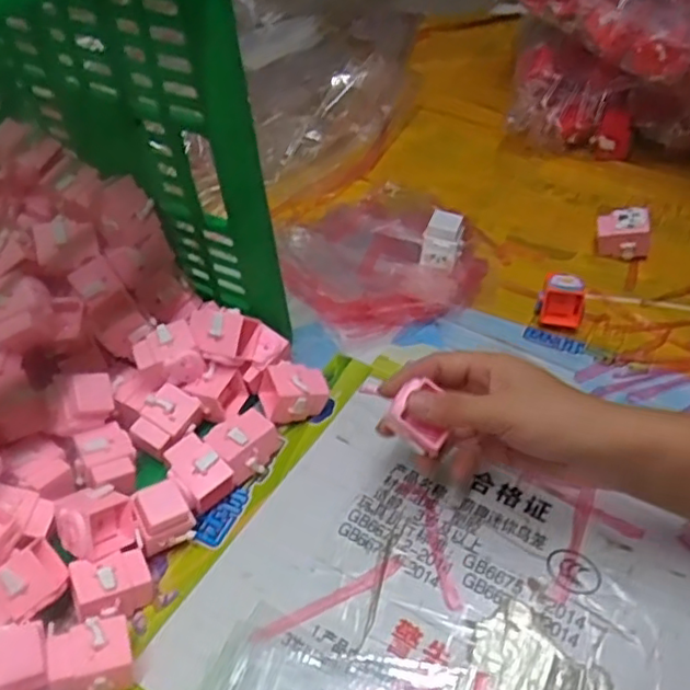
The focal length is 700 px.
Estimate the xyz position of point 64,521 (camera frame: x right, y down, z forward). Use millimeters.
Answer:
(-177, 112, 441)

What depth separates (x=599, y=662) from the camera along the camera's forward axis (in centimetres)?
41.5

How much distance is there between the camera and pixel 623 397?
552 mm

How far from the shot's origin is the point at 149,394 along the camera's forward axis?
0.51 m

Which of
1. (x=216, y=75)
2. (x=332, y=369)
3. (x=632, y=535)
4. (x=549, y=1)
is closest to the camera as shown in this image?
(x=216, y=75)

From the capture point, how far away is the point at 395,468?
514mm

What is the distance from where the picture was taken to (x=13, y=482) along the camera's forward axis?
46.4 cm

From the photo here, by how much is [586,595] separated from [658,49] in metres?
0.49

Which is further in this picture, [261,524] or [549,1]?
[549,1]

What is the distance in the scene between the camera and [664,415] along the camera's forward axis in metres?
0.40

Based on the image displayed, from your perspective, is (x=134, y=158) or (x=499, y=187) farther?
(x=499, y=187)

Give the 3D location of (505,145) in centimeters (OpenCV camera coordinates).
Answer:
(17.7, -22.1, 77.2)

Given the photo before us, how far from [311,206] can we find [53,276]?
0.30 metres

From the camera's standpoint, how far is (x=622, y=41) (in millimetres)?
667

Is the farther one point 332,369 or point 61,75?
point 332,369

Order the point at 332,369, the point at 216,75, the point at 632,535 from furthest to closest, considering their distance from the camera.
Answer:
the point at 332,369 → the point at 632,535 → the point at 216,75

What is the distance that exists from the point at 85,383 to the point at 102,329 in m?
0.06

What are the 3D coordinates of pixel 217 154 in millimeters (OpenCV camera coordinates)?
(-84, -125, 458)

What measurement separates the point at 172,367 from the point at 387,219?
11.61 inches

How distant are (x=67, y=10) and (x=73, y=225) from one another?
0.482 feet

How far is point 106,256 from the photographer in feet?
1.74

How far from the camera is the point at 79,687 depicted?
39.5cm

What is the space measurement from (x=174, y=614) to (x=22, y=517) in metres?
0.12
